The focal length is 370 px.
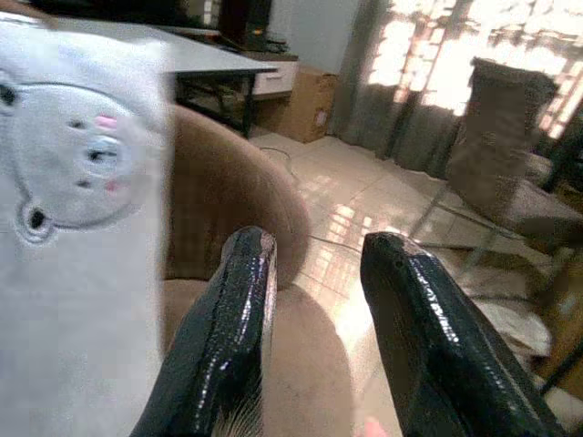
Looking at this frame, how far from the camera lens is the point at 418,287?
0.069m

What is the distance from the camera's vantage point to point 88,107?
221 mm

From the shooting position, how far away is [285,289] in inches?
30.94

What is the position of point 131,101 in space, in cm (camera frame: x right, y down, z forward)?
(-10.6, -7.7, 24.9)

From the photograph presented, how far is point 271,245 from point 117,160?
0.183m

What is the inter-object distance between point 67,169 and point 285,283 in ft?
1.973

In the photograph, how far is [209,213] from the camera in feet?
2.308

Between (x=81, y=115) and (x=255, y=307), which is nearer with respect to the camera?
(x=255, y=307)

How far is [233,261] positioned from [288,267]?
679 millimetres

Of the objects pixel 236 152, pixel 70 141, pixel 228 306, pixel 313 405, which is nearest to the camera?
pixel 228 306

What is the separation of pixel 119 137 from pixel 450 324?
0.231 m

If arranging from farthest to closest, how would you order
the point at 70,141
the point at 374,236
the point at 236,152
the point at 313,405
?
1. the point at 236,152
2. the point at 313,405
3. the point at 70,141
4. the point at 374,236

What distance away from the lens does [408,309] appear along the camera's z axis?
0.070 metres

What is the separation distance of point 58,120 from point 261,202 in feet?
1.625

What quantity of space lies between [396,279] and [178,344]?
0.044m

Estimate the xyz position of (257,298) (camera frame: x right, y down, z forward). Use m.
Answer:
(-0.006, 0.015, 0.068)

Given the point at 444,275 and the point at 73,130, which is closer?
the point at 444,275

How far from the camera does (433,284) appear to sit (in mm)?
69

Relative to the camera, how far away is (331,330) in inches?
28.54

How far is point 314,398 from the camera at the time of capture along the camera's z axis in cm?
56.5

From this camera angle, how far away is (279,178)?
0.731 metres

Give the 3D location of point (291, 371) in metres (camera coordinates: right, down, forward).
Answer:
(0.003, 0.248, 0.589)

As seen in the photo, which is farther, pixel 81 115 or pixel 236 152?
pixel 236 152
